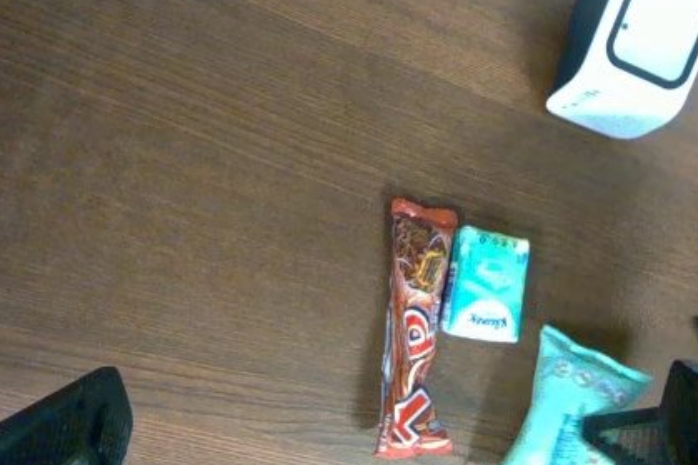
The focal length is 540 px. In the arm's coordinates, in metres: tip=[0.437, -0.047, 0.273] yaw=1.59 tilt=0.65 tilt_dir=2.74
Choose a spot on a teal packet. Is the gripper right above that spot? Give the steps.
Teal packet: pixel (488, 265)
Going straight down, the gripper lands at: (275, 303)
Error right in the picture ~ 0.143 m
Error up in the picture ~ 0.027 m
Picture right, in the arm's axes = (cos(yaw), sin(yaw)) = (cos(1.59), sin(1.59)) = (-0.019, 1.000)
Picture up, in the arm's axes = (-sin(yaw), cos(yaw)) = (-1.000, -0.019)
Move = error right * picture right + error up * picture up = 0.143 * (-0.019, 1.000) + 0.027 * (-1.000, -0.019) = (-0.030, 0.142) m
Goal = tip + move = (0.437, -0.047) + (-0.030, 0.142) = (0.407, 0.095) m
Length of the move = sqrt((-0.030)**2 + 0.142**2) = 0.145 m
Lined up (within 0.02 m)? 0.145 >= 0.02, so no
